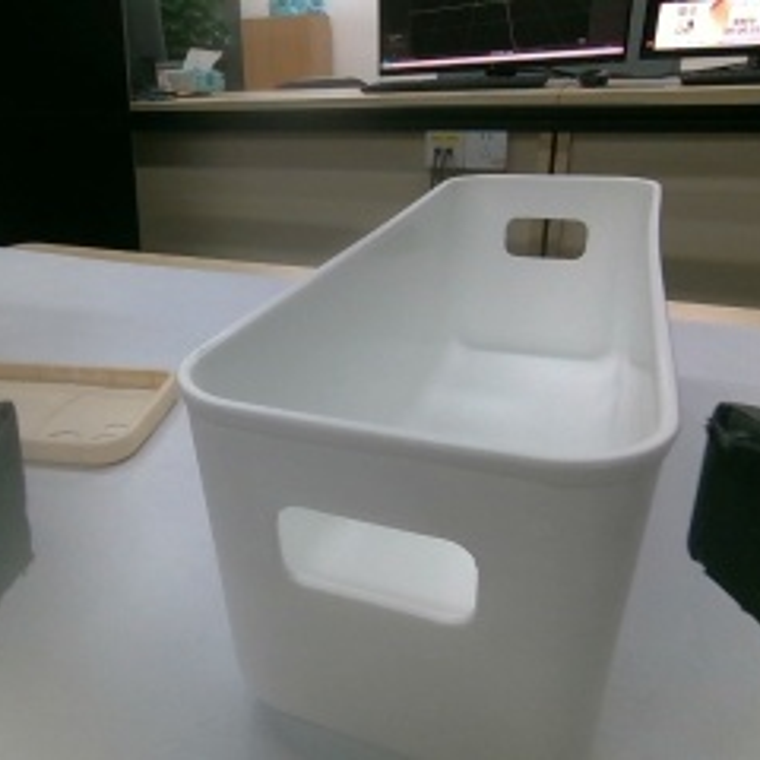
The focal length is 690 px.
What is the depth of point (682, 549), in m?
0.237
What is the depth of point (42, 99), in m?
1.469
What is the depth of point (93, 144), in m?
1.459
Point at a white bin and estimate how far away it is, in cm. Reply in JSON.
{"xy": [432, 410], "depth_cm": 32.2}
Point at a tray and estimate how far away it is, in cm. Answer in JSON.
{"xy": [90, 410], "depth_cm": 34.5}
